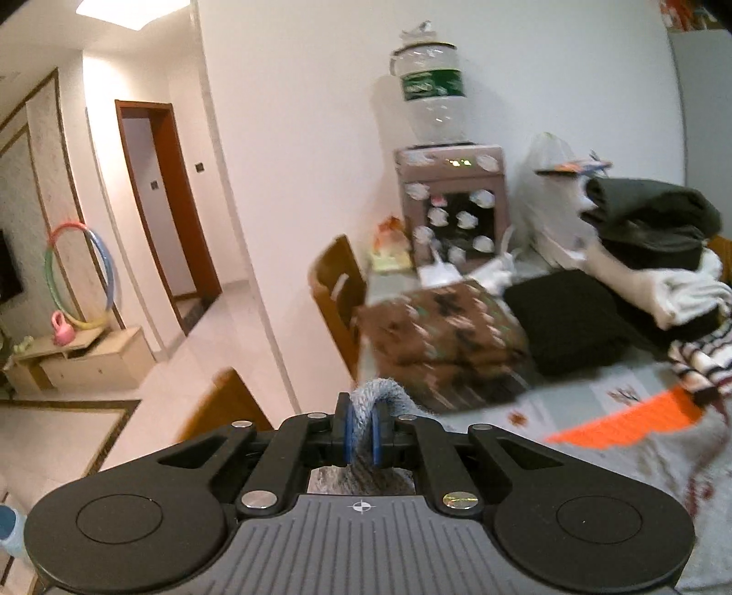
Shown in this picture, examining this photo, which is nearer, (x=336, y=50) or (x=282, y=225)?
(x=336, y=50)

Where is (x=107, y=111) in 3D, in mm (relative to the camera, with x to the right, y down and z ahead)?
(-1834, -1501, 1615)

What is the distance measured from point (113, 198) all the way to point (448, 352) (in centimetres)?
245.5

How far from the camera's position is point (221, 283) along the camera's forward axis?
135.09 inches

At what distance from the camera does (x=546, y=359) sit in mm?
460

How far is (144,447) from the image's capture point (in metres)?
1.54

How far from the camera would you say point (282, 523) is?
2.03 inches

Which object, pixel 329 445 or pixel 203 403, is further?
pixel 203 403

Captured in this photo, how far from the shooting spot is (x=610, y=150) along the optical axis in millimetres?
883

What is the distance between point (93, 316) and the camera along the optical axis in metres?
2.15

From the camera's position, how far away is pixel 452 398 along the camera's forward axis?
46.0 cm

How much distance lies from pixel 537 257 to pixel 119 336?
8.718 ft

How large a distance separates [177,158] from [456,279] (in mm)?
3158

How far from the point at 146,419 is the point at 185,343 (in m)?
0.89

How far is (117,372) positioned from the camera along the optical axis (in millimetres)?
1997

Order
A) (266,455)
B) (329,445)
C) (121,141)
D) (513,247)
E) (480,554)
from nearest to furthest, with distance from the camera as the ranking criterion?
(480,554)
(266,455)
(329,445)
(513,247)
(121,141)

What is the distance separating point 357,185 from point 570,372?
0.81 metres

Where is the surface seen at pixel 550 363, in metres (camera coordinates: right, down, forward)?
(0.282, 0.067, 0.454)

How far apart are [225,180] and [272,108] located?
0.28 metres

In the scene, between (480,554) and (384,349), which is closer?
(480,554)

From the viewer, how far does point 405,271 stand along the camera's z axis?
0.98m

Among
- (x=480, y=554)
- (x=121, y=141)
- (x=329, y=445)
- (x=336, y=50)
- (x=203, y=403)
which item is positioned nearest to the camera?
(x=480, y=554)

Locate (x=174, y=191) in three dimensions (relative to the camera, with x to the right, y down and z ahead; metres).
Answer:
(-1.836, -1.256, 2.860)
